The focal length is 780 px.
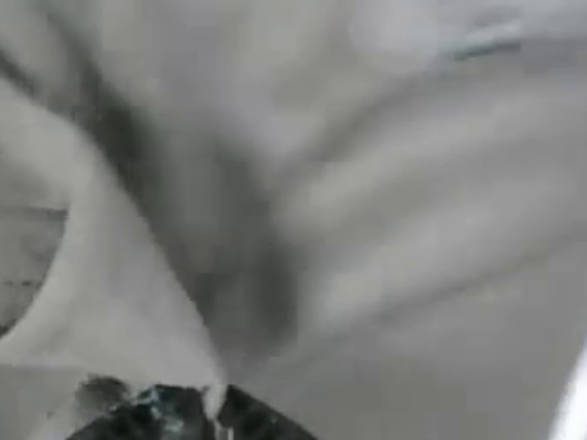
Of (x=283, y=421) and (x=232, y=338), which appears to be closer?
(x=283, y=421)

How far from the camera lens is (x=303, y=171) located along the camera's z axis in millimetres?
148

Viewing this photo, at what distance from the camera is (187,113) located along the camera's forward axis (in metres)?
0.144

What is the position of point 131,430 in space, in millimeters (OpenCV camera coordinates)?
(-24, 31, 114)

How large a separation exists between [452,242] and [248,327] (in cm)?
4.3

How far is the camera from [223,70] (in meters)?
0.142

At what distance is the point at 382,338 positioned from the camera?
156mm

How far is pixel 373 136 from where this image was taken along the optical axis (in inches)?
5.76

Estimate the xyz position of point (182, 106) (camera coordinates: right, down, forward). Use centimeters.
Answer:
(-2.0, -2.0, 14.3)

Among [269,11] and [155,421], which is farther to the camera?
[269,11]

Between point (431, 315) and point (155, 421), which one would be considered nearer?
point (155, 421)

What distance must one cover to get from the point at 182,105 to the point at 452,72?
0.049 meters

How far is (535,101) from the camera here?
0.147 metres

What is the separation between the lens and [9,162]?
0.142m

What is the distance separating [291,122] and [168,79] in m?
0.024

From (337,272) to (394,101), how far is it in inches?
1.32

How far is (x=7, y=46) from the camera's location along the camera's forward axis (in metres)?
0.137

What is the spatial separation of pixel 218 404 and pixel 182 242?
1.42 inches

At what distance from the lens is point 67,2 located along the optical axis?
0.136 meters

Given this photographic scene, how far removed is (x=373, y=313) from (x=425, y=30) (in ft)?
0.176

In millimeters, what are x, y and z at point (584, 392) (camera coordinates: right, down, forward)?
(59, 35, 160)
